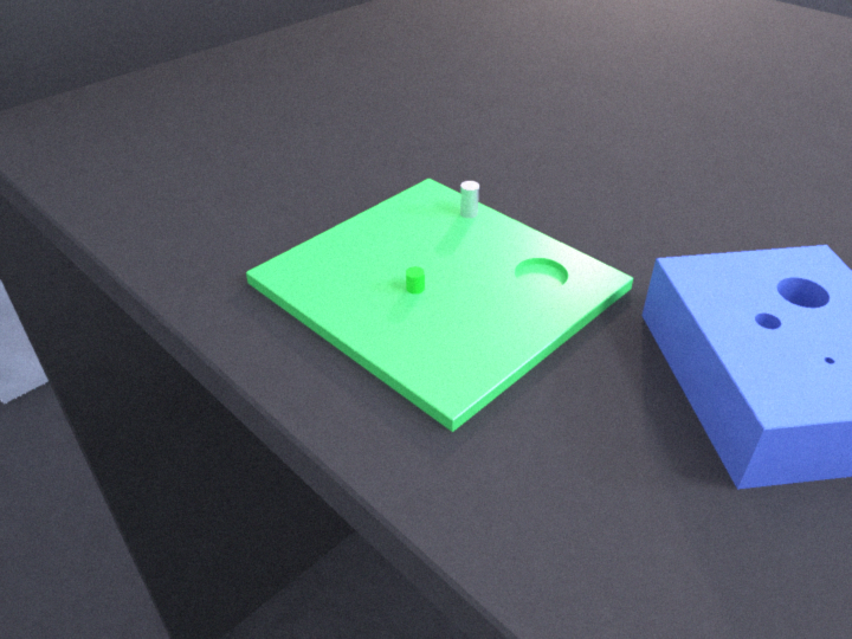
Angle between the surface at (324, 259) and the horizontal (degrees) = 0
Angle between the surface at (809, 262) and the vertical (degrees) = 90
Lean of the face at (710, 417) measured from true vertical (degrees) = 0
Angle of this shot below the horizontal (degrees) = 40
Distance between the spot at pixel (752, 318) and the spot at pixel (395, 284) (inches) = 7
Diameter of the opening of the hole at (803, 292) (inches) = 1
